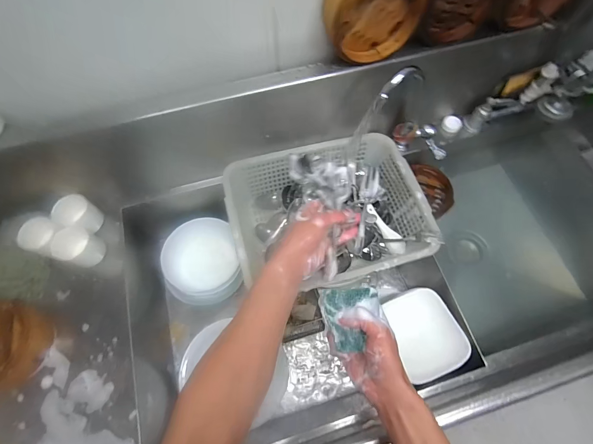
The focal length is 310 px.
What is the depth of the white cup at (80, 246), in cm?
59.2
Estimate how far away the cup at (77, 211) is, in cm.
62.9
